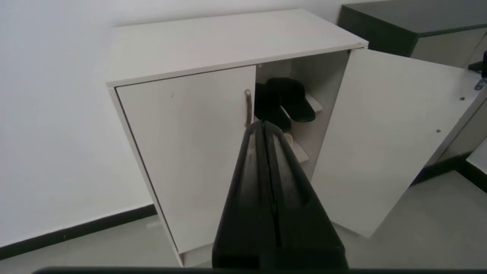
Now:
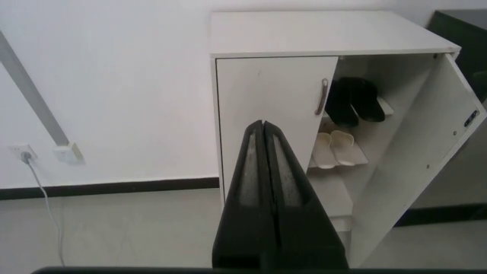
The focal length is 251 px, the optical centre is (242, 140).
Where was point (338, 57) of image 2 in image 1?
[256, 65]
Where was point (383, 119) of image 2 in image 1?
[313, 117]
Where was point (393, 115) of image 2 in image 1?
[323, 110]
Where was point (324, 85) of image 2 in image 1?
[248, 95]
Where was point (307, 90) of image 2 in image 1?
[230, 103]
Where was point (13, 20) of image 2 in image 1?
out of view
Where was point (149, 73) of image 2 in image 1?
[50, 105]
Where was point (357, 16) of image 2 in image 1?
[271, 17]
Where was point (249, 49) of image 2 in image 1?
[154, 69]
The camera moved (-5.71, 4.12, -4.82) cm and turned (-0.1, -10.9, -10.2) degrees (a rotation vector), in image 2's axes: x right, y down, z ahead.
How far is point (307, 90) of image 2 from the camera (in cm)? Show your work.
In image 1: (230, 103)
Lens distortion: small
With the camera's turn undone = (230, 103) rotated by (0.1, 10.9, 10.2) degrees = (285, 105)
Shift in x = 285 - 307 = -22 px
Pixels from centre = 285 - 242 = 43 px
Depth = (focal length * move right - pixels from centre * move ahead) / shift = (251 * (-5.71) - 43 * (-4.82)) / (-22) = (-1433.21 - (-207.26)) / (-22) = -1225.95 / (-22) = 55.7 cm
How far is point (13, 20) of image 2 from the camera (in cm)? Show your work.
In image 1: out of view, so can't triangulate
Estimated depth ≈ 66.3 cm
